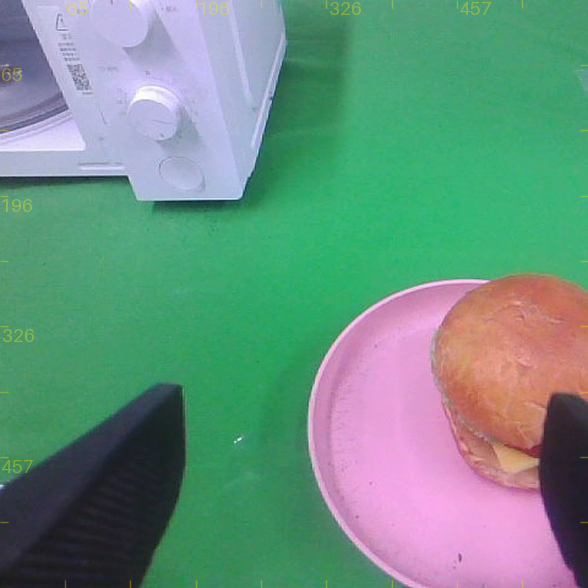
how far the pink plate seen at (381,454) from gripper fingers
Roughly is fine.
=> 26 cm
